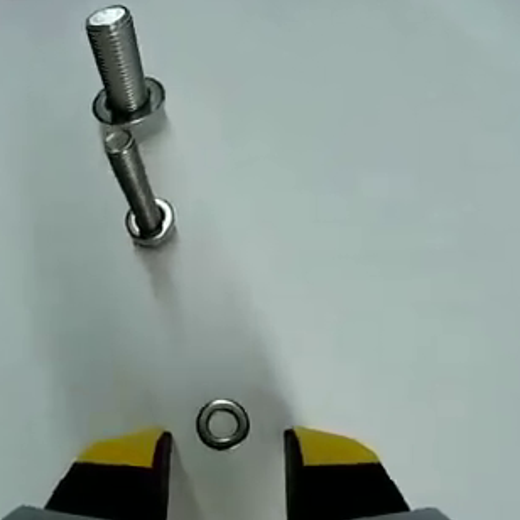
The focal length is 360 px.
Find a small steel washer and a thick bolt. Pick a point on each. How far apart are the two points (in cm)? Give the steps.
Small steel washer: pixel (222, 424), depth ~ 11.8 cm
Thick bolt: pixel (119, 65), depth ~ 12.6 cm
Gap across the image ~ 14.6 cm
Depth gap = 12.6 - 11.8 = 0.8 cm
Distance = sqrt(gap across the image**2 + depth gap**2) = sqrt(14.6**2 + 0.8**2) = 14.6 cm
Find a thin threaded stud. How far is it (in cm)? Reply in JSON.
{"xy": [135, 184], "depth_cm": 10.6}
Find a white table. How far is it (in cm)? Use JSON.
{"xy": [412, 210], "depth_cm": 14.4}
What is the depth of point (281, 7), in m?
0.206
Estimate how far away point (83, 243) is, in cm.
14.5
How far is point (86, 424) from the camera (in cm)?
12.0
